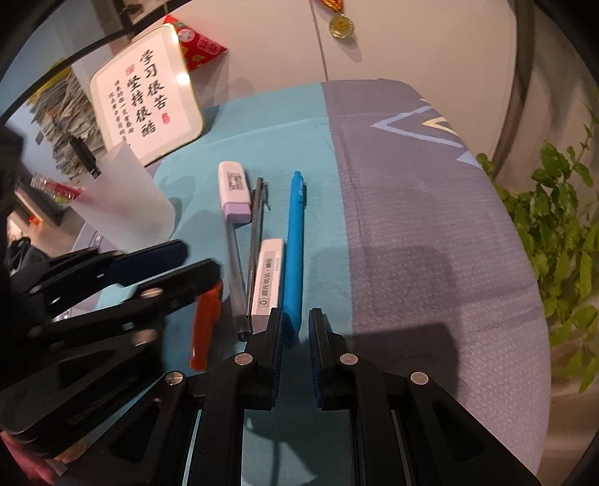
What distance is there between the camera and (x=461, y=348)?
0.325 feet

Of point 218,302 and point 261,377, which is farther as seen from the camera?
point 218,302

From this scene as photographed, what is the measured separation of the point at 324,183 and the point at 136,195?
0.160 metres

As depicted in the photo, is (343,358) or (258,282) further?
(258,282)

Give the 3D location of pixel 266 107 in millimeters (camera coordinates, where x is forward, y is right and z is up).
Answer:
(309, -49, 234)

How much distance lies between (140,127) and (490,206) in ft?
1.534

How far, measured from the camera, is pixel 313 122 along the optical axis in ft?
0.817

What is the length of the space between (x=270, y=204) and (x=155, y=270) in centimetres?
10.6

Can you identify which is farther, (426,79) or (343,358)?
(426,79)

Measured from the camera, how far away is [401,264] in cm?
13.6

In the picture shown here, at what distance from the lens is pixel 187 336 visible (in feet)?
0.456

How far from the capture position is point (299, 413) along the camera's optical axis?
102mm

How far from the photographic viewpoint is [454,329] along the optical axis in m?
0.106

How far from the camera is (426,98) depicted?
1.404 ft

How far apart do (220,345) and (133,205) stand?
0.429ft

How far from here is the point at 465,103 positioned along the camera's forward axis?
1.293 feet

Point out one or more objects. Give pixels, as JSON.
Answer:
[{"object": "leafy plant", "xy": [562, 224]}, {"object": "clear pen", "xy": [234, 262]}]

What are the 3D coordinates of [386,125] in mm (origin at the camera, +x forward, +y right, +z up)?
(221, 102, 150)
